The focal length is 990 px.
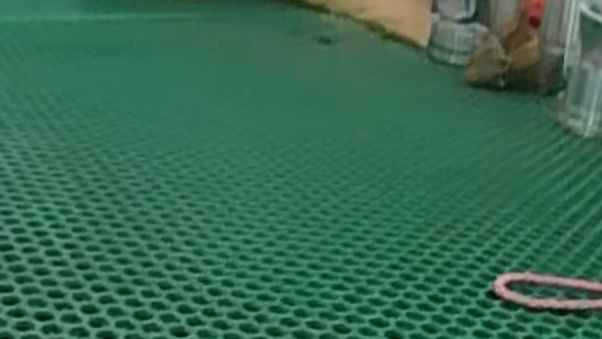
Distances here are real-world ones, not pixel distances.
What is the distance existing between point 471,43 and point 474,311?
1.661 ft

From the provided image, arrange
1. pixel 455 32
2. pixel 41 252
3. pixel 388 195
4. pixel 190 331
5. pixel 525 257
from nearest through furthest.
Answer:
pixel 190 331 → pixel 41 252 → pixel 525 257 → pixel 388 195 → pixel 455 32

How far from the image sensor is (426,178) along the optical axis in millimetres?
654

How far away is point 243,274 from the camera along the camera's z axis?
49.3 centimetres

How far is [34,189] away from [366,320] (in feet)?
0.718

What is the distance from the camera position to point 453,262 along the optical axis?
531 mm

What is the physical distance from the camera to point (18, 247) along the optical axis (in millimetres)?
488

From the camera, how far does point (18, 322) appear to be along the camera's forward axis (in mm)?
422

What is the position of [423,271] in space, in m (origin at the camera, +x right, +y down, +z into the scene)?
(0.063, 0.053, 0.514)

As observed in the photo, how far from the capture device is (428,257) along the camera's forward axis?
53.1cm

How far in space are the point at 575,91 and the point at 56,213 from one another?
1.434 ft

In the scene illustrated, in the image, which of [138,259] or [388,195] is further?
[388,195]

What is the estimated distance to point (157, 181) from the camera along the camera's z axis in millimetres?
593

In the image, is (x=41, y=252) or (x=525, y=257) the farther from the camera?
(x=525, y=257)

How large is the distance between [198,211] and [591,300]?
21.4 centimetres

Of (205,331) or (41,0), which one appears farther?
(41,0)

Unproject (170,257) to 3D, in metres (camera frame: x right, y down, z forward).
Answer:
(-0.066, 0.045, 0.498)

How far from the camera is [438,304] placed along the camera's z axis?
18.92 inches

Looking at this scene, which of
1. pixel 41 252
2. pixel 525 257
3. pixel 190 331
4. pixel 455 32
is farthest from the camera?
pixel 455 32

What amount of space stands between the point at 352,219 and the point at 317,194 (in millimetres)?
32

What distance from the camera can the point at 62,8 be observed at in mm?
999

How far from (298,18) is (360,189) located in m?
0.504

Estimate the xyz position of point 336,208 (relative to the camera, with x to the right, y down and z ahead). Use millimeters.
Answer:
(21, 23, 580)
